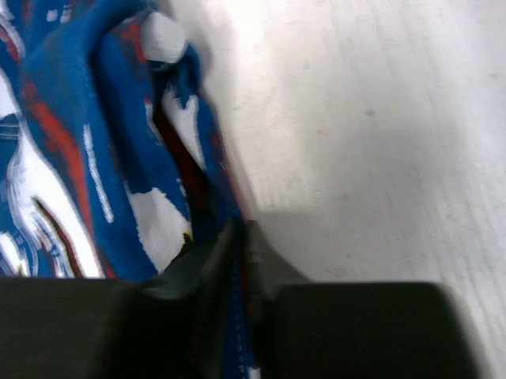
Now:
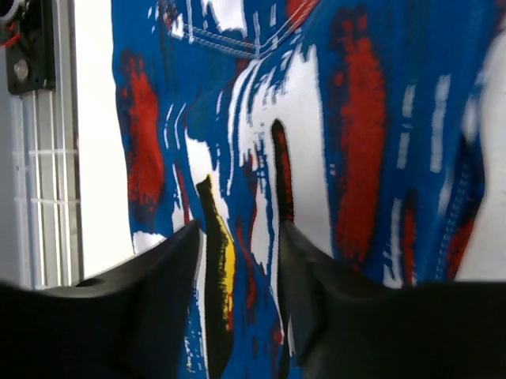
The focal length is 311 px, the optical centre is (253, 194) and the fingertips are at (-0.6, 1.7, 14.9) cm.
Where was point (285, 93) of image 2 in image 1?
[27, 171]
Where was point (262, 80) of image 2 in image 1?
[17, 161]
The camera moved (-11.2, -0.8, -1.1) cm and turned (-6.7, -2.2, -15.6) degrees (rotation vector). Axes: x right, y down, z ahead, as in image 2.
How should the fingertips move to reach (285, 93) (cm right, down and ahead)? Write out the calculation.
Match in image 1: (27, 171)
Lens distortion: small
Without the rotation = (27, 171) rotated by (6.7, 2.2, 15.6) degrees = (58, 77)
Shift in x = 58 - 285 = -227 px
Pixels from centre = 58 - 253 = -195 px
Depth = (focal length × move right - pixels from centre × move ahead) / shift = (311 × (-11.2) - (-195) × (-1.1)) / (-227) = (-3483.2 - 214.5) / (-227) = -3697.7 / (-227) = 16.3 cm
Right of the camera = (x - centre x) × depth / focal length = (285 - 253) × 16.3 / 311 = 1.7 cm
Down from the camera = (y - centre y) × depth / focal length = (93 - 194) × 16.3 / 311 = -5.3 cm
From the fingertips = (right, down, depth) - fingertips = (1.7, -5.3, 16.3) - (-0.6, 1.7, 14.9) = (2.3, -7.0, 1.4) cm
Is that point where the fingertips would close? no
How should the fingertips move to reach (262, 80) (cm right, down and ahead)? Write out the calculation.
Match in image 1: (17, 161)
Lens distortion: small
Without the rotation = (17, 161) rotated by (6.7, 2.2, 15.6) degrees = (51, 64)
Shift in x = 51 - 262 = -211 px
Pixels from centre = 51 - 253 = -202 px
Depth = (focal length × move right - pixels from centre × move ahead) / shift = (311 × (-11.2) - (-202) × (-1.1)) / (-211) = (-3483.2 - 222.2) / (-211) = -3705.4 / (-211) = 17.6 cm
Right of the camera = (x - centre x) × depth / focal length = (262 - 253) × 17.6 / 311 = 0.5 cm
Down from the camera = (y - centre y) × depth / focal length = (80 - 194) × 17.6 / 311 = -6.5 cm
From the fingertips = (right, down, depth) - fingertips = (0.5, -6.5, 17.6) - (-0.6, 1.7, 14.9) = (1.1, -8.2, 2.7) cm
Is that point where the fingertips would close? no
